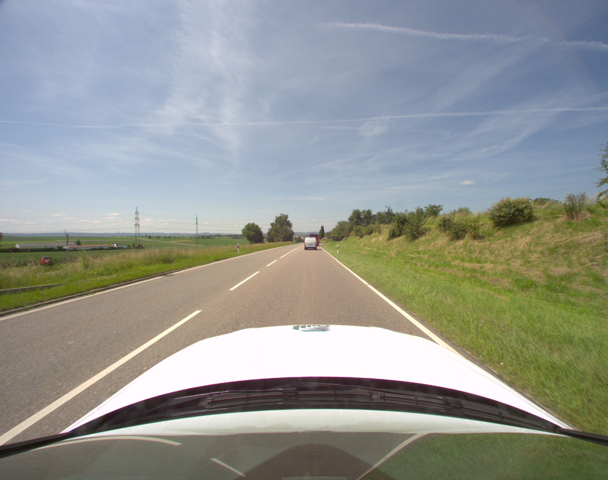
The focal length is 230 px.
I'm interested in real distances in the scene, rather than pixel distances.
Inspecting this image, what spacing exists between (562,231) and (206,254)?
70.2ft

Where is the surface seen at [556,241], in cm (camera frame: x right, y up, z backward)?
(856, -9, -785)

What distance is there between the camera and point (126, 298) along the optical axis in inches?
242

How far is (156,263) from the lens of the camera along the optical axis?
43.5 ft

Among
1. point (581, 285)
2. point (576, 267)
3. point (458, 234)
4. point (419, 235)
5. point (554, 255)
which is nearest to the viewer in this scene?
point (581, 285)

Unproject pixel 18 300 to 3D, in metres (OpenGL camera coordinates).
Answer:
(-6.71, -1.42, -5.27)

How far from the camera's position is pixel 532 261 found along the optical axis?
7810 millimetres

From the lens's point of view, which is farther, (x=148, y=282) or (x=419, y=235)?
(x=419, y=235)

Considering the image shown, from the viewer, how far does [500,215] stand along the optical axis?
1113cm

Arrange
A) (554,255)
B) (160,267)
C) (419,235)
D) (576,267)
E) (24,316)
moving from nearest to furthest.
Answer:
1. (24,316)
2. (576,267)
3. (554,255)
4. (160,267)
5. (419,235)

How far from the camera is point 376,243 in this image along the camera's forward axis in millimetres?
27744

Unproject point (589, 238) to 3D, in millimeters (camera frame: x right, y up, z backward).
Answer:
(8754, 11, -7083)

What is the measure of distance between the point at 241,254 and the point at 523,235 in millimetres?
19958

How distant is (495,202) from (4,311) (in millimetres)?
18097

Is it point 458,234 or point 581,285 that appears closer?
point 581,285

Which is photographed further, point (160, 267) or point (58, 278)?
point (160, 267)

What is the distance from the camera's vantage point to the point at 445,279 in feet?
23.9

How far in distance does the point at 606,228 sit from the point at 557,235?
1175 millimetres

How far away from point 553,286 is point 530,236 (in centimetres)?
379

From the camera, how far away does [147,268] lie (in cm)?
1017

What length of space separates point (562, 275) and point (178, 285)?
38.3ft

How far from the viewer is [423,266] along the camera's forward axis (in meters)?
12.5

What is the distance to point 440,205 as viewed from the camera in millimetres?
67454
